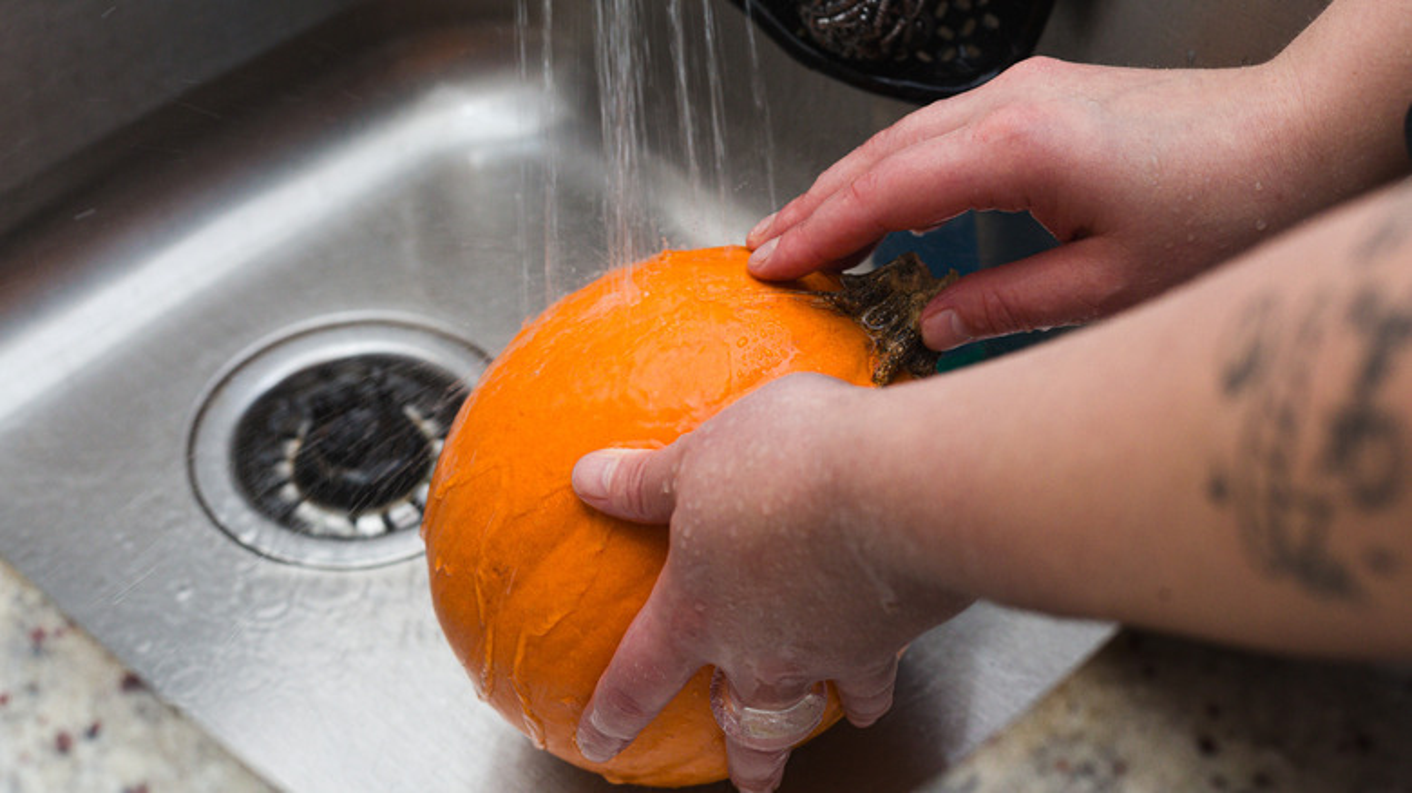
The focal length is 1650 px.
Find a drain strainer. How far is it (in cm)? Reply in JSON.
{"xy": [332, 440], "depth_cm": 62.6}
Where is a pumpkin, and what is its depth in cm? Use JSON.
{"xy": [571, 553], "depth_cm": 43.1}
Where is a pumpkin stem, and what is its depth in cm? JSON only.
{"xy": [893, 314], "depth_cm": 46.2}
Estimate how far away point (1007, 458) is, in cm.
31.2
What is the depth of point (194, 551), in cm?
60.6
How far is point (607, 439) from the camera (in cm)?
43.4
